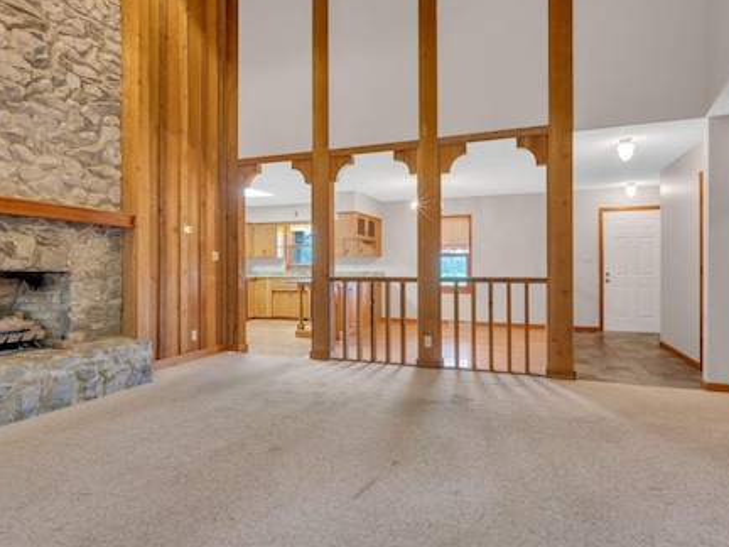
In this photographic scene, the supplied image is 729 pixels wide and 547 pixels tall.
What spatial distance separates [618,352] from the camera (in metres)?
5.32

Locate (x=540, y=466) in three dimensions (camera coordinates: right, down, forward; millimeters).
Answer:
(889, 966, 2213)

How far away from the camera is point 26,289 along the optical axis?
3776mm

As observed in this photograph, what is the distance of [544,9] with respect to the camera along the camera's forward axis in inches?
149

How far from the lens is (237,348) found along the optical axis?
204 inches

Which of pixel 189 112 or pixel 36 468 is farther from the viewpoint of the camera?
pixel 189 112

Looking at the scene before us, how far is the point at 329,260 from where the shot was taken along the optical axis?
4.78 metres

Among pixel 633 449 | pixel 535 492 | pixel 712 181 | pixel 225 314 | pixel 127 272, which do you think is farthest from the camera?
pixel 225 314

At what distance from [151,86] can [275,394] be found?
124 inches

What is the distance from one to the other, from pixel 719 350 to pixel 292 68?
16.0ft

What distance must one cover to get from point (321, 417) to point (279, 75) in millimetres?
3784

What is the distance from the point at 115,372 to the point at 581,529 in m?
3.42

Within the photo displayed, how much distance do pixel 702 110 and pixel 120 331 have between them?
538 centimetres

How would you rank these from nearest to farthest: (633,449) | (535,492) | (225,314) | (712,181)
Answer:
1. (535,492)
2. (633,449)
3. (712,181)
4. (225,314)

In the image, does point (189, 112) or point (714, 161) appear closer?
point (714, 161)

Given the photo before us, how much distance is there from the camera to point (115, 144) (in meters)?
4.01

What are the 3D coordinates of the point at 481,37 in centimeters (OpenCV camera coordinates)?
(111, -221, 401)

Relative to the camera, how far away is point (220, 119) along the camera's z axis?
5057mm

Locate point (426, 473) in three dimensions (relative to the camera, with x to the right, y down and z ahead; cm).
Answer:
(30, 96, 215)

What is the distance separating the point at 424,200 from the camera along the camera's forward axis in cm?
428

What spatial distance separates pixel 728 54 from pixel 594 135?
3.56 feet

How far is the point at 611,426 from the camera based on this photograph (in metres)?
2.76

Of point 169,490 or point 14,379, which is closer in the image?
point 169,490
